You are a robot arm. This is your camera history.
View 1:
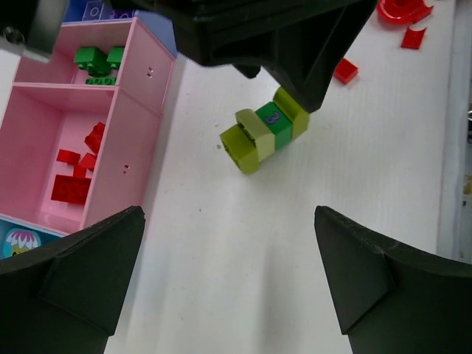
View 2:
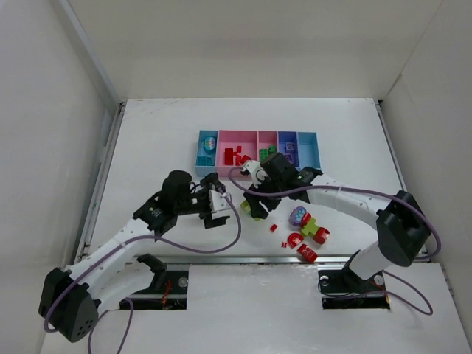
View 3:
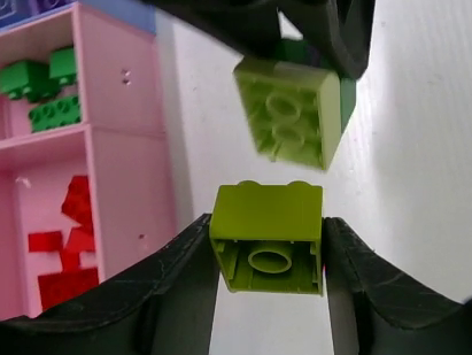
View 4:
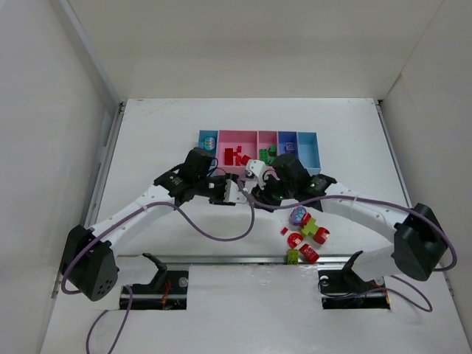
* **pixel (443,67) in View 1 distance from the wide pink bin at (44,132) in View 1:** 0.454 m
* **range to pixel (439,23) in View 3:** 0.248 m
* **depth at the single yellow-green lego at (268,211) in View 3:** 0.129 m
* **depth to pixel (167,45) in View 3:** 0.340 m
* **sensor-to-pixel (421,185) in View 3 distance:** 0.253 m
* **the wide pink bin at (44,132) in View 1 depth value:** 0.375 m
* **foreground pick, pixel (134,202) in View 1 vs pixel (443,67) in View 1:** pixel (443,67) in View 1
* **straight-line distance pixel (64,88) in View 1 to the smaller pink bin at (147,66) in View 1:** 0.092 m
